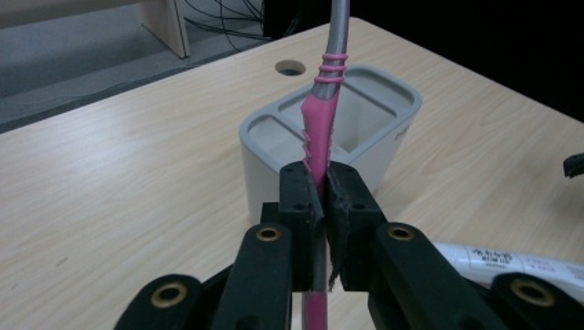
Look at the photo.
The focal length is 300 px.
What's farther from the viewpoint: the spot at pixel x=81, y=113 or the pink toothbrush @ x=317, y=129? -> The spot at pixel x=81, y=113.
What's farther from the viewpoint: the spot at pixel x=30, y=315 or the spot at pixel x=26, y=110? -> The spot at pixel x=26, y=110.
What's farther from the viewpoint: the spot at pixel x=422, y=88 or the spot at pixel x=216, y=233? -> The spot at pixel x=422, y=88.
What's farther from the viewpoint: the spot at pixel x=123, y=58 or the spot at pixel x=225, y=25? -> The spot at pixel x=225, y=25.
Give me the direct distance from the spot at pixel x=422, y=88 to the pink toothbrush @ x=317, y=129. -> 44.3 cm.
